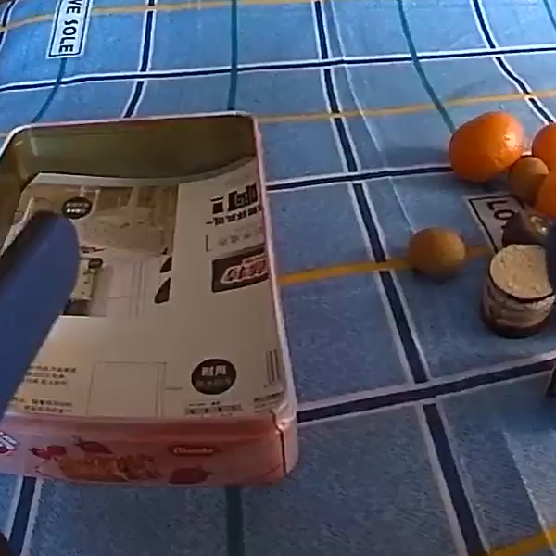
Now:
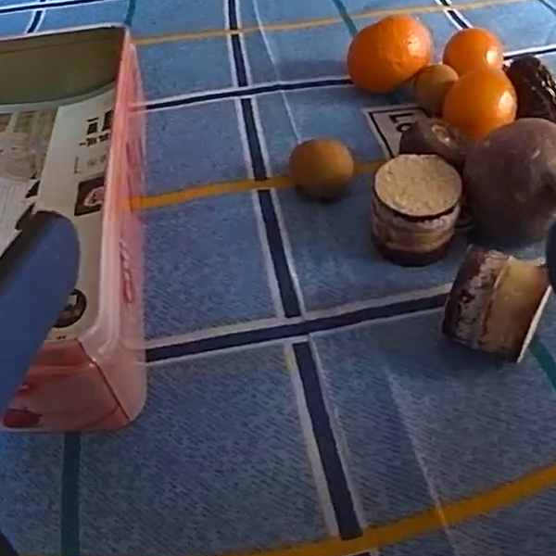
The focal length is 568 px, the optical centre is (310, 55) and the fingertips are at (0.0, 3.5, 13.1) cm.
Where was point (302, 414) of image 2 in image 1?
[434, 463]
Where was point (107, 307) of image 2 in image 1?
[293, 383]
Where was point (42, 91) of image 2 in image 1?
[163, 167]
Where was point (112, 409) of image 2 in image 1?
[276, 466]
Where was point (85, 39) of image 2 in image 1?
[212, 123]
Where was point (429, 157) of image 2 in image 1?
[533, 246]
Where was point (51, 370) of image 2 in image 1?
[237, 437]
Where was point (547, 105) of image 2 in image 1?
out of view
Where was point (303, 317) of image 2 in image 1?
[430, 383]
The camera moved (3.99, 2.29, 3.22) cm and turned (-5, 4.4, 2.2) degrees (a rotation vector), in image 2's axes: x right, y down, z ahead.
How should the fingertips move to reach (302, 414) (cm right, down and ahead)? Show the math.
Match in image 1: (434, 463)
Lens distortion: too large to triangulate
Depth by eye ≈ 14.7 cm
Right of the camera ≈ -0.2 cm
Down from the camera ≈ 10.9 cm
Offset = (right, down, depth) − fingertips = (-0.2, 10.9, 14.7) − (0.0, 3.5, 13.1) = (-0.2, 7.4, 1.6) cm
Between the fingers? no
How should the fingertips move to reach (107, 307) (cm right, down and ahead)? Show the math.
Match in image 1: (293, 383)
Lens distortion: too large to triangulate
Depth by eye ≈ 13.8 cm
Right of the camera ≈ -5.6 cm
Down from the camera ≈ 6.9 cm
Offset = (right, down, depth) − fingertips = (-5.6, 6.9, 13.8) − (0.0, 3.5, 13.1) = (-5.6, 3.4, 0.7) cm
Between the fingers? no
